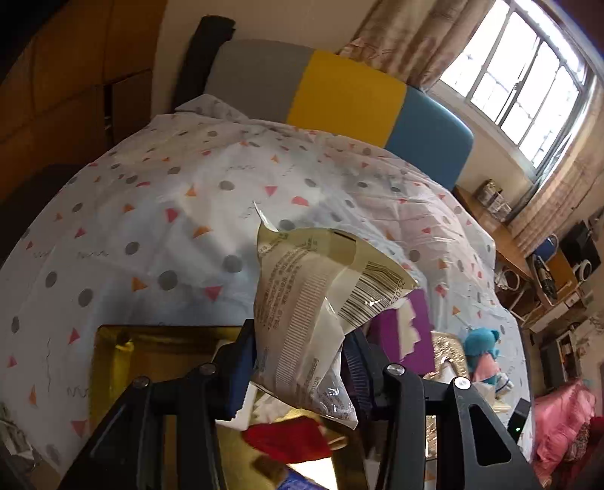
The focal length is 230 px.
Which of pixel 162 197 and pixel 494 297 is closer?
pixel 162 197

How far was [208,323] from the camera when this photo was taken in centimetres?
27.7

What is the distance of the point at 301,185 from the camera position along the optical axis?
0.492 metres

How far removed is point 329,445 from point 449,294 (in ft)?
1.278

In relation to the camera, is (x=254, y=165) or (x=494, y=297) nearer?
(x=254, y=165)

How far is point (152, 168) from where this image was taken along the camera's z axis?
1.344ft

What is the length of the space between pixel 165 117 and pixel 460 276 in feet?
3.416

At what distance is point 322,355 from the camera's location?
94 millimetres

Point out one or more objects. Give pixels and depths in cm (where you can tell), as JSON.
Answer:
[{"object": "gold box", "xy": [151, 358], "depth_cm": 22.4}, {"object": "bear", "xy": [479, 343], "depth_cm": 34.8}, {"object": "colour-block headboard", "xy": [340, 98], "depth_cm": 67.6}, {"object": "red cloth", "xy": [287, 437], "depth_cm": 19.2}, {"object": "purple box", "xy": [408, 320], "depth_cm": 20.7}, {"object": "pink satin cushion", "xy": [559, 422]}]

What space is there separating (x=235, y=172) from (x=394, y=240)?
1.342 feet

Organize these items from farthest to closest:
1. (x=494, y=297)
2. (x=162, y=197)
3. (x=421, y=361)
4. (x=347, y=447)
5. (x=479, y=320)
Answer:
(x=494, y=297)
(x=479, y=320)
(x=162, y=197)
(x=347, y=447)
(x=421, y=361)

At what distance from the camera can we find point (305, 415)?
0.233 metres

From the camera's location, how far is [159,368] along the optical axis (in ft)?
0.724

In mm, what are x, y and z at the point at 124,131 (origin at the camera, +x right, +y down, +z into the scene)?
(-909, -684, 788)

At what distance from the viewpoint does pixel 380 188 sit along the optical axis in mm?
646

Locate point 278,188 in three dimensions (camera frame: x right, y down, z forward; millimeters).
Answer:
(-45, -155, 460)

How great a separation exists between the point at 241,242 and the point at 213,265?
62 millimetres

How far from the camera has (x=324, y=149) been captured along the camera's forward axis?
73.5 cm
